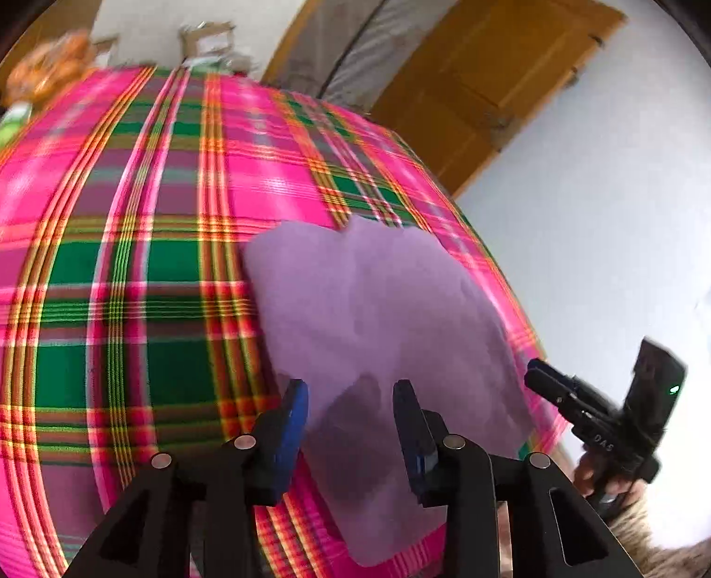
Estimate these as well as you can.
In terms of depth, which comes first from the camera: the point at (530, 367) or the point at (138, 449)?
A) the point at (530, 367)
B) the point at (138, 449)
B) the point at (138, 449)

In terms of depth, which comes first from the camera: the point at (303, 469) or the point at (528, 169)?
A) the point at (528, 169)
B) the point at (303, 469)
B) the point at (303, 469)

In terms of depth, which comes first from the camera: the point at (309, 515) or the point at (536, 205)?
A) the point at (309, 515)
B) the point at (536, 205)
A) the point at (309, 515)

Estimate the distance between the camera and the point at (256, 251).
A) 35.5cm
B) 3.7cm
C) 7.8cm
D) 16.7cm
D) 16.7cm

how far between the point at (536, 205) and the point at (530, 367)
A) 206.9cm
B) 116.3cm
B) 116.3cm

what is distance between the point at (528, 169) and the point at (138, 449)
A) 76.5cm
B) 150.2cm
B) 150.2cm

